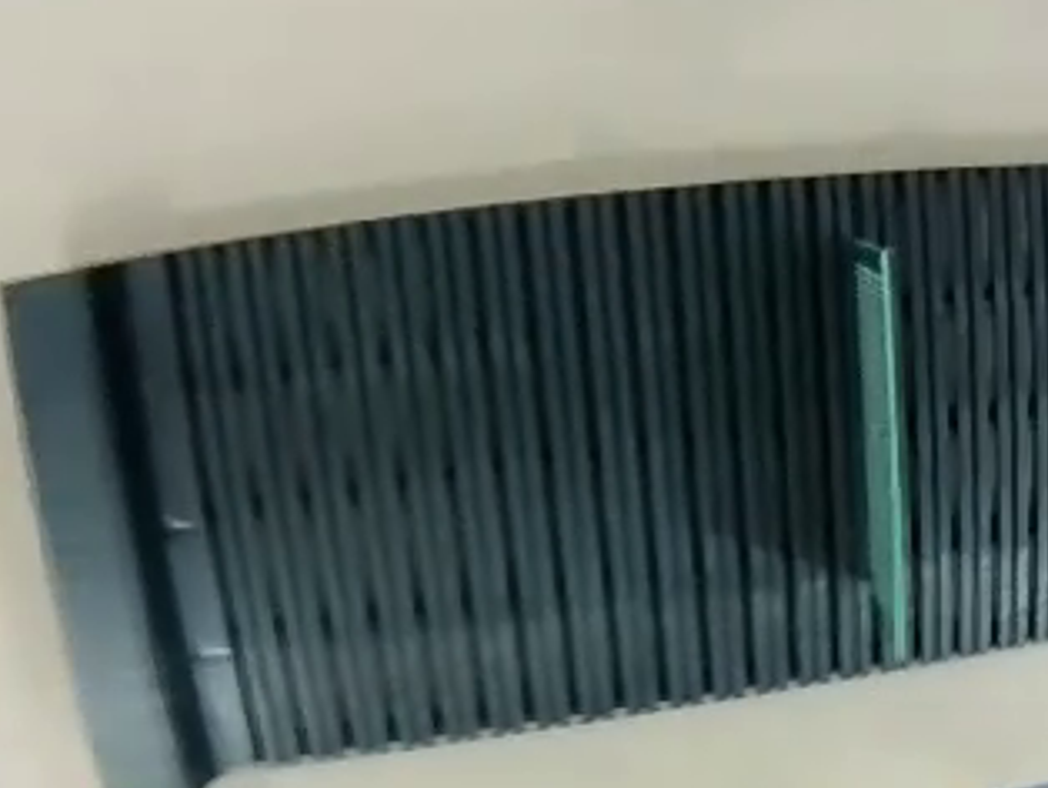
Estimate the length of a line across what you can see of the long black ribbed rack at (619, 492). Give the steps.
True size: about 17.5 cm
Edge pixels: (671, 189), (759, 689)
Size in pixels = sqrt((759 - 671)^2 + (689 - 189)^2) = 508 px
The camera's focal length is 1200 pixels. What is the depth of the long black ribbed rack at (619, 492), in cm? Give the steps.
Depth = focal length * true size / size in pixels = 1200 * 17.5 / 508 = 41.3 cm
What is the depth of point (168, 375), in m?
0.352
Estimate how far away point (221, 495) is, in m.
0.366
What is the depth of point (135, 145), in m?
0.353
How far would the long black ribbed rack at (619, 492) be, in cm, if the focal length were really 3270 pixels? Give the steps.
Depth = focal length * true size / size in pixels = 3270 * 17.5 / 508 = 112.6 cm
